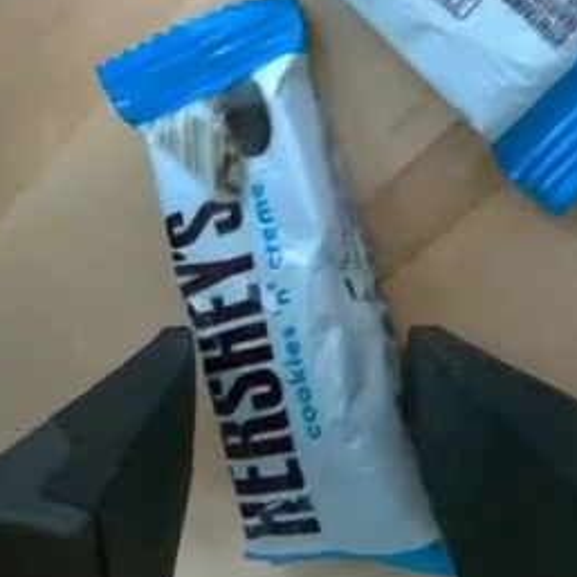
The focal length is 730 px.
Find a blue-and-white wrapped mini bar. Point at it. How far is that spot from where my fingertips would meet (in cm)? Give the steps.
Where the fingertips would meet: pixel (305, 358), depth ≈ 11.0 cm
Blue-and-white wrapped mini bar: pixel (277, 279), depth ≈ 10.7 cm
Ahead = object depth − fingertip depth = 10.7 − 11.0 = -0.3 cm
Right of the fingertips ≈ -0.4 cm
Down from the fingertips ≈ -1.2 cm
Total distance = √(ahead² + right² + down²) = √((-0.3)² + (-0.4)² + (-1.2)²) = 1.3 cm
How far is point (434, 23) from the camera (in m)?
0.094
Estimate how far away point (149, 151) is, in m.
0.118
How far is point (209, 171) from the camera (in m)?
0.113
